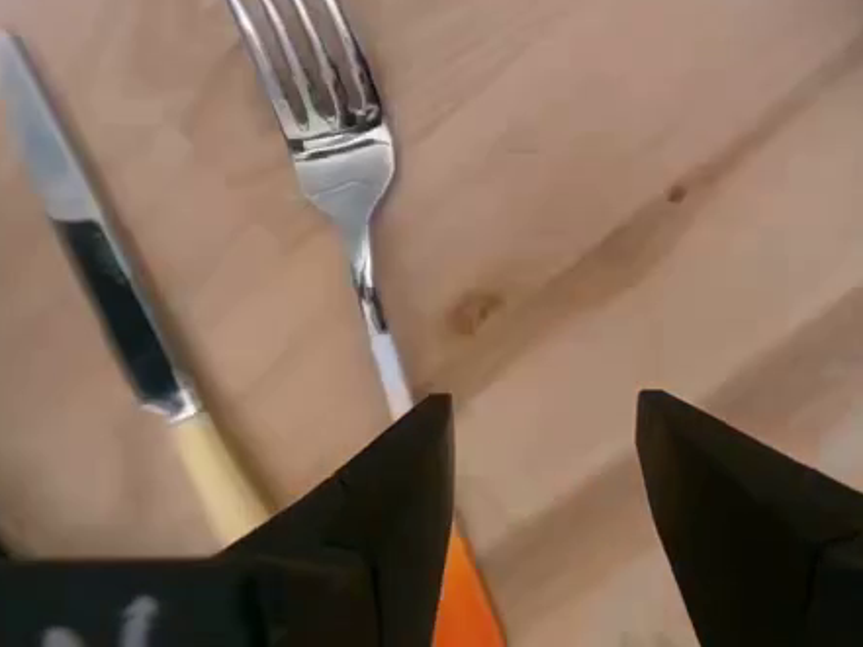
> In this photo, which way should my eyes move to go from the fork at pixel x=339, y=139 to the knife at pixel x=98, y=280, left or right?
Left.
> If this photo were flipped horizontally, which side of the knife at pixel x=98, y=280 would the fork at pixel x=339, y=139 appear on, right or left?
Left.
